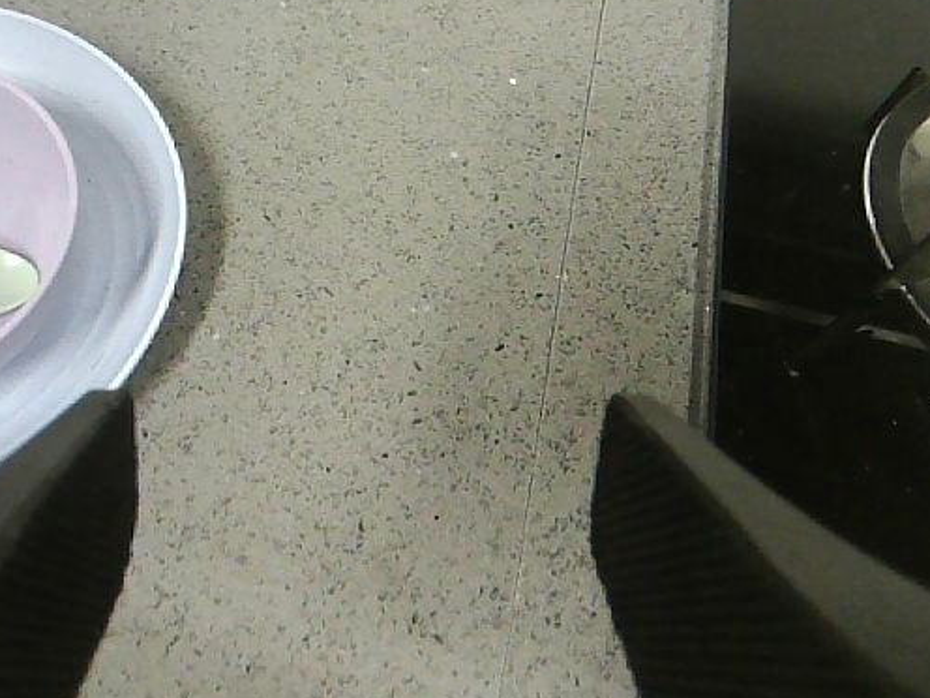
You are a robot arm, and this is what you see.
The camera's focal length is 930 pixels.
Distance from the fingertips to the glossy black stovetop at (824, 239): 13.2 inches.
